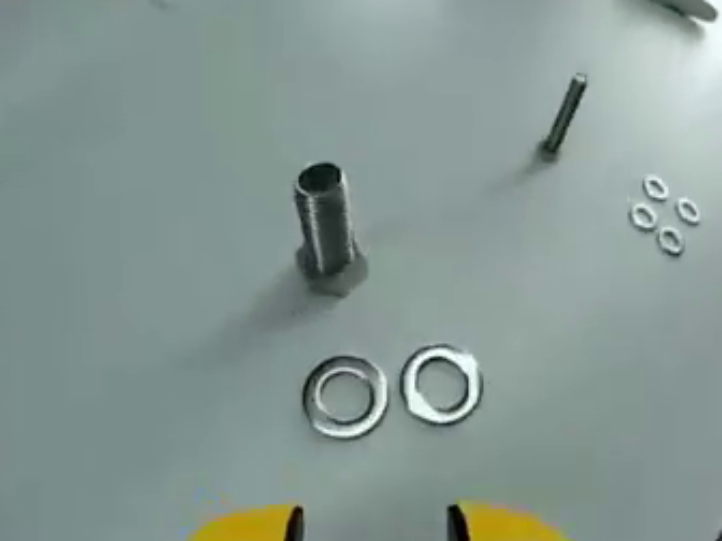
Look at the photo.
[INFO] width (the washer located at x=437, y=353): 3 centimeters
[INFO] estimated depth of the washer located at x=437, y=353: 19 centimeters
